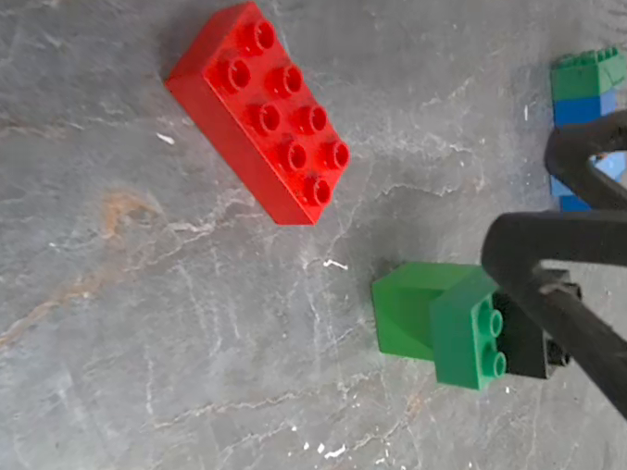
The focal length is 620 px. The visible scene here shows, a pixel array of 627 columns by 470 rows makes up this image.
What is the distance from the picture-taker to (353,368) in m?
0.27

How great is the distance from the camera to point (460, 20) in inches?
12.98

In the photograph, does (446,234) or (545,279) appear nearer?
(545,279)

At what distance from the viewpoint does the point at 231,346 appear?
21.4cm

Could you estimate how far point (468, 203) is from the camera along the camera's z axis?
0.34 metres

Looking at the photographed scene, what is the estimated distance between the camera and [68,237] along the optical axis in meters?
0.17

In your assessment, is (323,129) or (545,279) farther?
(323,129)

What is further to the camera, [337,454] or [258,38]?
[337,454]

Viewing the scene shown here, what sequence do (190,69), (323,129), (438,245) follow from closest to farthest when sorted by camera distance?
(190,69)
(323,129)
(438,245)

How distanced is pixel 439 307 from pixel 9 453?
5.97 inches

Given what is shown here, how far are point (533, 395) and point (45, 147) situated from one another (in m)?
0.36

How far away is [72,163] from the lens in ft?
0.56

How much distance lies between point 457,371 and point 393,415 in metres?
0.06

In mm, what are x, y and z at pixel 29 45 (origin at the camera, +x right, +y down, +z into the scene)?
(-72, -45, 162)

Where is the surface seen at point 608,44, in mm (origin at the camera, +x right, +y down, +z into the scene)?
(247, -148, 521)

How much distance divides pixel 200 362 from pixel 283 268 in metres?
0.05

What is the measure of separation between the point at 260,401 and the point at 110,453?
60mm

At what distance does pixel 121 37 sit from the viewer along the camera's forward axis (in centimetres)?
18.1

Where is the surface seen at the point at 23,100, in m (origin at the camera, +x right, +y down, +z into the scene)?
(-0.073, -0.031, 0.161)

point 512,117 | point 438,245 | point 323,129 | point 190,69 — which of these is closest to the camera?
point 190,69

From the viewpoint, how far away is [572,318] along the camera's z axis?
6.07 inches

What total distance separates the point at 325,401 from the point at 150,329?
0.09 metres

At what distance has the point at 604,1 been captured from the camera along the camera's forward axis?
1.665 ft
